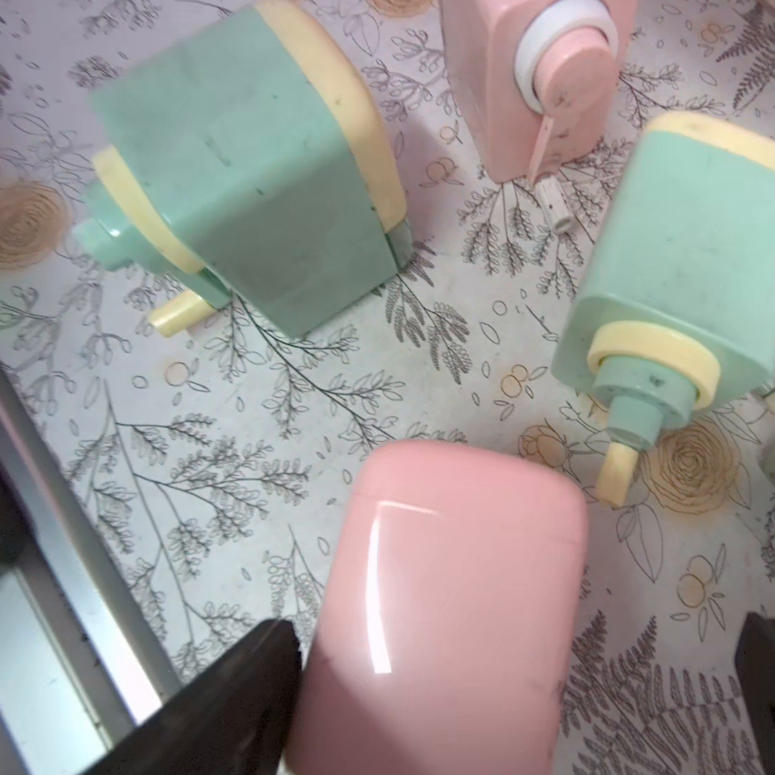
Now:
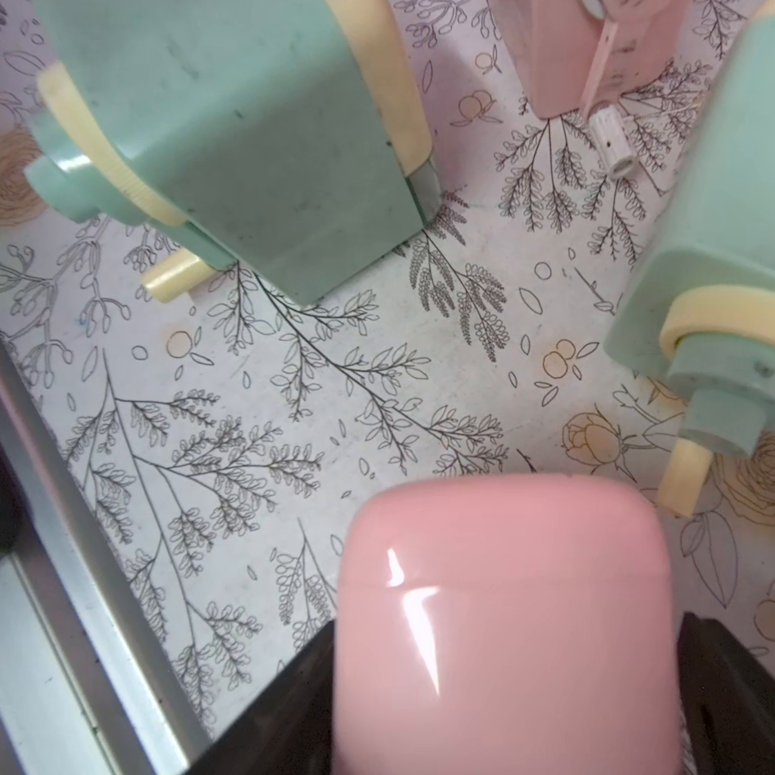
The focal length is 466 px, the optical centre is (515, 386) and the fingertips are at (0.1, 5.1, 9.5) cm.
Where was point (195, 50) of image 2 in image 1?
[227, 145]
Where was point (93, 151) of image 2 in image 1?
[138, 218]
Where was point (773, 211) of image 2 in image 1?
[658, 269]
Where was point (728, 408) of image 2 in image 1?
[635, 410]
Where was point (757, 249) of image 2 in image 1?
[647, 296]
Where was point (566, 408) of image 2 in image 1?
[520, 422]
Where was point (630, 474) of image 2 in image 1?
[575, 475]
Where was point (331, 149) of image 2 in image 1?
[327, 214]
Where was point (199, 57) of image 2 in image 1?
[230, 150]
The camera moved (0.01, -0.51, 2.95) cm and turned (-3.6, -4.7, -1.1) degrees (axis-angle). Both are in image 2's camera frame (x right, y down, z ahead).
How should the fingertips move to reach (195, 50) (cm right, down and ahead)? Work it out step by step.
In image 1: (227, 145)
Lens distortion: small
Corrected for the turn = (227, 145) rotated by (3.6, 4.7, 1.1) degrees = (273, 114)
Disparity in x = 273 - 195 = 78 px
Pixels from centre = 273 - 515 = -242 px
Depth = (focal length * move right - pixels from centre * move ahead) / disparity = (466 * 0.01 - (-242) * 2.95) / 78 = (4.66 - (-713.9)) / 78 = 718.56 / 78 = 9.2 cm
Right of the camera ≈ -6.4 cm
Down from the camera ≈ -6.2 cm
Offset = (right, down, depth) - fingertips = (-6.4, -6.2, 9.2) - (0.1, 5.1, 9.5) = (-6.5, -11.3, -0.3) cm
Between the fingers? no
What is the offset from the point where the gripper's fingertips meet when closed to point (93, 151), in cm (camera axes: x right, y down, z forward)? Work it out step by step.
In image 1: (138, 218)
Lens distortion: small
Corrected for the turn = (138, 218) rotated by (3.6, 4.7, 1.1) degrees = (193, 189)
Disparity in x = 193 - 93 = 100 px
Pixels from centre = 193 - 515 = -322 px
Depth = (focal length * move right - pixels from centre * move ahead) / disparity = (466 * 0.01 - (-322) * 2.95) / 100 = (4.66 - (-949.9)) / 100 = 954.56 / 100 = 9.5 cm
Right of the camera ≈ -8.7 cm
Down from the camera ≈ -4.5 cm
Offset = (right, down, depth) - fingertips = (-8.7, -4.5, 9.5) - (0.1, 5.1, 9.5) = (-8.8, -9.6, 0.0) cm
Between the fingers? no
